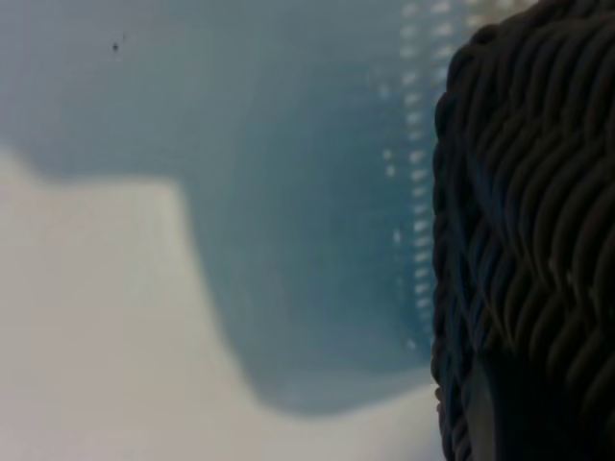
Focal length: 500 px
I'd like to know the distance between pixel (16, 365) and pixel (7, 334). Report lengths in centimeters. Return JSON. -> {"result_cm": 1.3}
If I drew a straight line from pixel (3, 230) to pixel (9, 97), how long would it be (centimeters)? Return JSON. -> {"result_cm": 4.1}
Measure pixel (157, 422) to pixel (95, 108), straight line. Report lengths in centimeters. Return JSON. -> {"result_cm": 12.5}
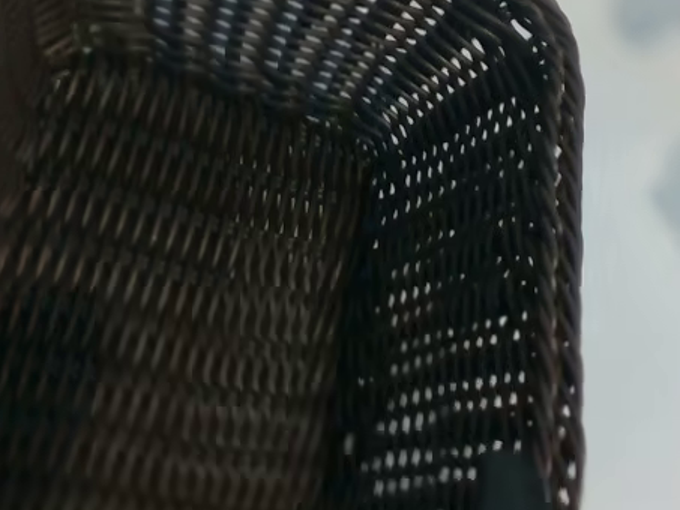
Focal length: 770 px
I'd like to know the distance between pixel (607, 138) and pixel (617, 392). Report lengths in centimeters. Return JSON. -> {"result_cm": 11.4}
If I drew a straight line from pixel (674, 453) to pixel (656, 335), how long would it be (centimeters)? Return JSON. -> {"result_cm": 5.1}
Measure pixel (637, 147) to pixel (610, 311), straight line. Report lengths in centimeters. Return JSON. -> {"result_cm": 8.2}
